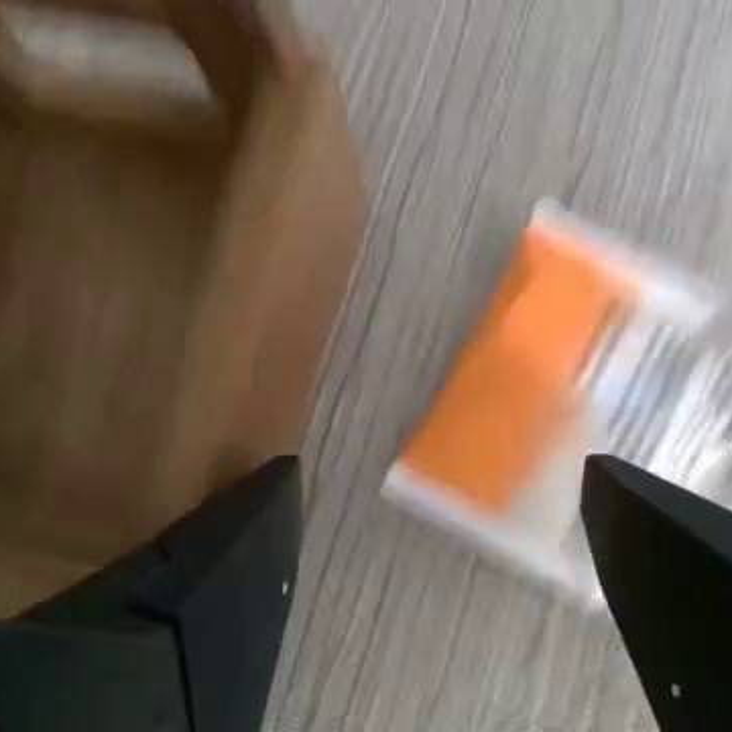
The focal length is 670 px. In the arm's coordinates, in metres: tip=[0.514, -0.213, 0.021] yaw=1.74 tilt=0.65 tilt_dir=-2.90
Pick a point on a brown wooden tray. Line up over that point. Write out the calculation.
Brown wooden tray: pixel (29, 328)
Where the gripper would land: (455, 489)
Gap right in the image ≈ -0.084 m
Gap up in the image ≈ 0.031 m
Image right, in the arm's axes = (cos(yaw), sin(yaw)) = (cos(1.74), sin(1.74)) = (-0.168, 0.986)
Image up, in the arm's axes = (-sin(yaw), cos(yaw)) = (-0.986, -0.168)
Move = gap right × image right + gap up × image up = -0.084 × (-0.168, 0.986) + 0.031 × (-0.986, -0.168) = (-0.016, -0.088) m
Target = tip + move = (0.514, -0.213) + (-0.016, -0.088) = (0.498, -0.301) m
Distance to move = √((-0.016)² + (-0.088)²) = 0.089 m
Lined up already (within 0.02 m)? 0.089 ≥ 0.02, so no
